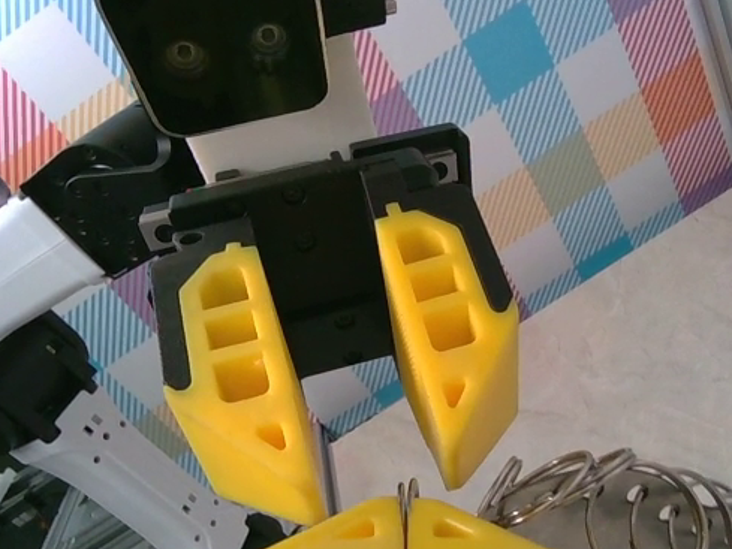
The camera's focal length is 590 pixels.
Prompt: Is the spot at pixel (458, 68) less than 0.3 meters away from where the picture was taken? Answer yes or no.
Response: No

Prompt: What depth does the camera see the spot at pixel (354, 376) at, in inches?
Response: 33 inches from the camera.

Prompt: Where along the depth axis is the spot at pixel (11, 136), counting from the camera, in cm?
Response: The camera is 67 centimeters from the spot at pixel (11, 136).

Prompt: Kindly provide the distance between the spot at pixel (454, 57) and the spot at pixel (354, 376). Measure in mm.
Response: That's roughly 445 millimeters.

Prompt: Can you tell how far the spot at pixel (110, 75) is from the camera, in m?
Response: Estimated at 0.66 meters.

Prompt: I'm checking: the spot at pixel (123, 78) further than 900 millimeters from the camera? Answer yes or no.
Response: No

